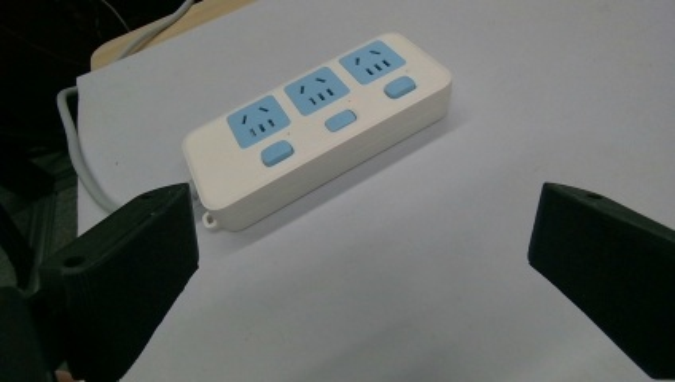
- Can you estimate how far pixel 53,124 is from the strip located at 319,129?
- 135.9 centimeters
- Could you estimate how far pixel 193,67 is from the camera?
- 31.3 centimeters
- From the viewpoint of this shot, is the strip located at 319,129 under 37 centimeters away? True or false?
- true
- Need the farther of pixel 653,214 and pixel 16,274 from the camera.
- pixel 16,274
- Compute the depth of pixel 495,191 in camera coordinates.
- 19.2 centimeters
